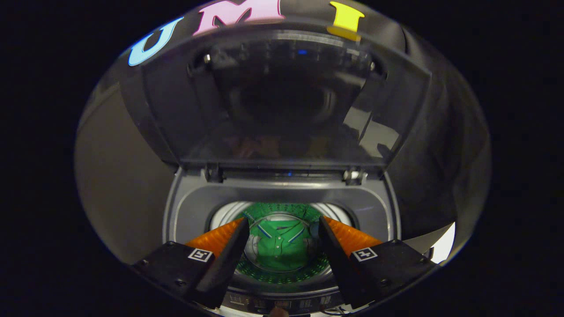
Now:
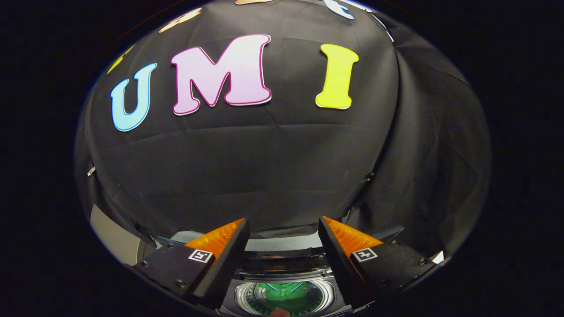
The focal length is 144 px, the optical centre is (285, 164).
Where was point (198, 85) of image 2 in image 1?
[220, 17]
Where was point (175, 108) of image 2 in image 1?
[194, 34]
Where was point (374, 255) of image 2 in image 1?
on the gripper
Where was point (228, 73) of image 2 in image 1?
[249, 8]
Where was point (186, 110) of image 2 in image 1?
[205, 31]
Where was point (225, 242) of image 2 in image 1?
on the gripper
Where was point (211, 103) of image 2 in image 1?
[230, 25]
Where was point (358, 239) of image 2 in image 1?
on the gripper
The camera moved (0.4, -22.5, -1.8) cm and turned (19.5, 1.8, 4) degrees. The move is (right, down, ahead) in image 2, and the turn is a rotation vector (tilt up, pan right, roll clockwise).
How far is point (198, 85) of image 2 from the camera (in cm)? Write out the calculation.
Match in image 1: (220, 17)
Lens distortion: too large to triangulate
Estimated depth ≈ 34.8 cm
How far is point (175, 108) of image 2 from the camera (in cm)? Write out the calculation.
Match in image 1: (194, 34)
Lens distortion: too large to triangulate
Estimated depth ≈ 37.0 cm
